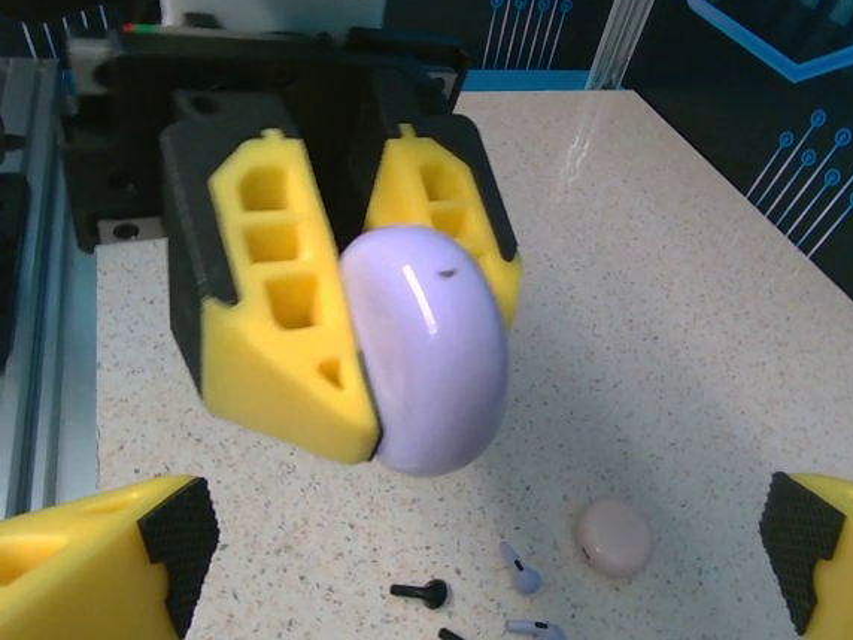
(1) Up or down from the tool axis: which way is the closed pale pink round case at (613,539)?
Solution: Down.
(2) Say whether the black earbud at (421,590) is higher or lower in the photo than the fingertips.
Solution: Lower.
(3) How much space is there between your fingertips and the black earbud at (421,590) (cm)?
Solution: approx 27.7cm
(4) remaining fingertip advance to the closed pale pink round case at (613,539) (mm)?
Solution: About 190mm.
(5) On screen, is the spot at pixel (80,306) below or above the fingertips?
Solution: Above.
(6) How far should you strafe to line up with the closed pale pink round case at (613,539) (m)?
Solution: 0.082m right.
